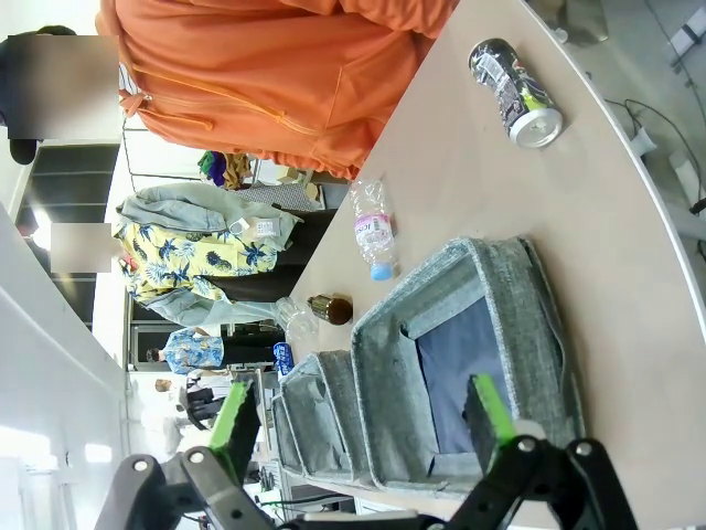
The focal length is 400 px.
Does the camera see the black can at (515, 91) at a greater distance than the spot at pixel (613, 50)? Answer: No.
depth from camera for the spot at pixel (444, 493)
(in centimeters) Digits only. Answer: 35.3
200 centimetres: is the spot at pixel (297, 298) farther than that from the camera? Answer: No.
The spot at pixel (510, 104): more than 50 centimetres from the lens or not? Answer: No.
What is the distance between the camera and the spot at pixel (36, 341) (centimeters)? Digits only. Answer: 273.2
